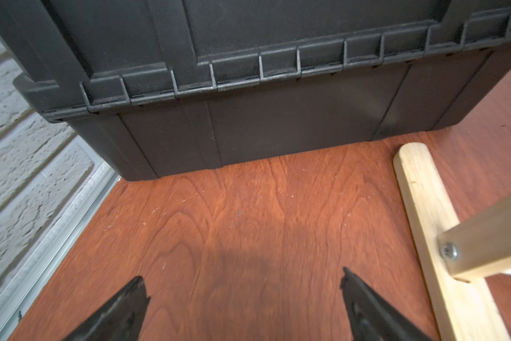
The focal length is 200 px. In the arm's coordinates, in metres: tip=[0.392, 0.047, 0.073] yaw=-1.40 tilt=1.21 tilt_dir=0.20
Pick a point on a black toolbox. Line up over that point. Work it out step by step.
Black toolbox: pixel (243, 61)
Going straight down, the gripper lands at: (254, 310)
Error right in the picture ≈ 0.003 m
Error up in the picture ≈ 0.109 m
Picture right, in the arm's axes = (cos(yaw), sin(yaw)) = (cos(-1.40), sin(-1.40)) = (0.170, -0.985)
Picture up, in the arm's axes = (-sin(yaw), cos(yaw)) = (0.985, 0.170)
Move = error right × picture right + error up × picture up = 0.003 × (0.170, -0.985) + 0.109 × (0.985, 0.170) = (0.108, 0.016) m
Goal = tip + move = (0.392, 0.047) + (0.108, 0.016) = (0.500, 0.063) m
Length of the move = √(0.108² + 0.016²) = 0.109 m
Lined up before the move (within 0.02 m)? 0.109 ≥ 0.02, so no
